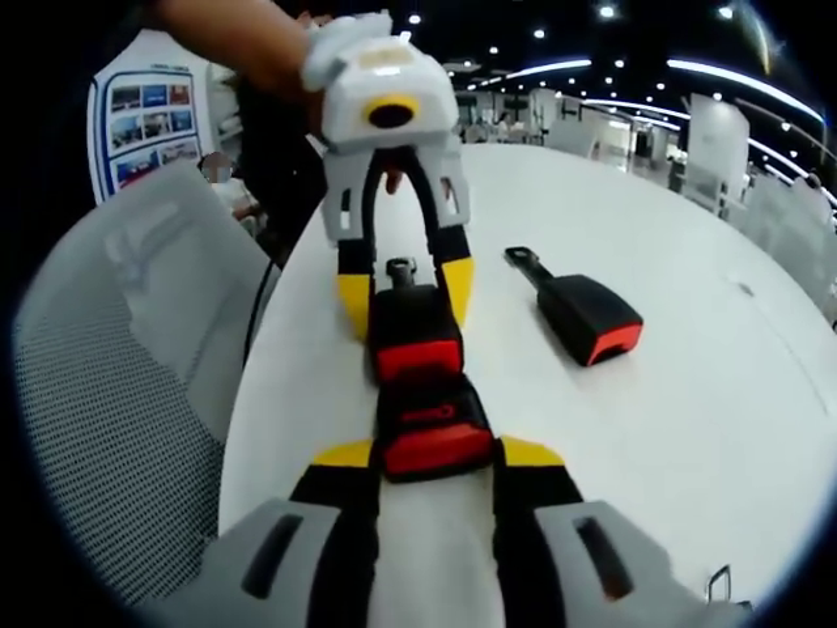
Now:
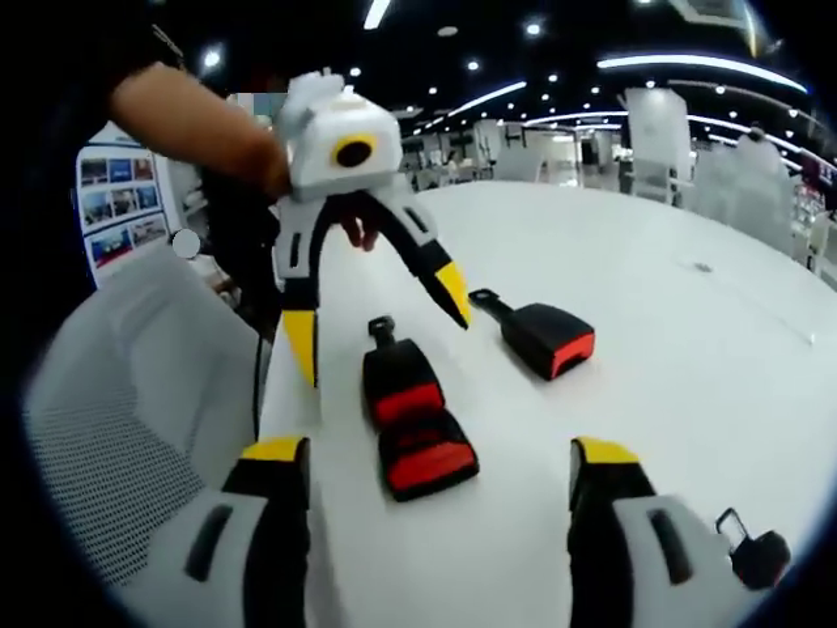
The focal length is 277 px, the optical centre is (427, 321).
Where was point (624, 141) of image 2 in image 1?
[681, 144]
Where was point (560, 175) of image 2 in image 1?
[611, 160]
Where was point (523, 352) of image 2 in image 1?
[560, 328]
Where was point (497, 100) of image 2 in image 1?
[559, 72]
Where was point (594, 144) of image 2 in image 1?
[650, 138]
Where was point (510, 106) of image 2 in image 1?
[571, 81]
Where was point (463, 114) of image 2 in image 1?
[522, 79]
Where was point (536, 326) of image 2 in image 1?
[579, 301]
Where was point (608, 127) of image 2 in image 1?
[667, 126]
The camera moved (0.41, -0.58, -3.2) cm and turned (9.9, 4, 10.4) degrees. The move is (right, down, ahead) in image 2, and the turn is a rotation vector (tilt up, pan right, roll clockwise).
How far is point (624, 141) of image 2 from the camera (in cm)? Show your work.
In image 1: (681, 144)
Lens distortion: too large to triangulate
Depth by eye ≈ 327.2 cm
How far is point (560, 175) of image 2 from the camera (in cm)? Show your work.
In image 1: (611, 160)
Lens distortion: too large to triangulate
Depth by eye ≈ 466.5 cm
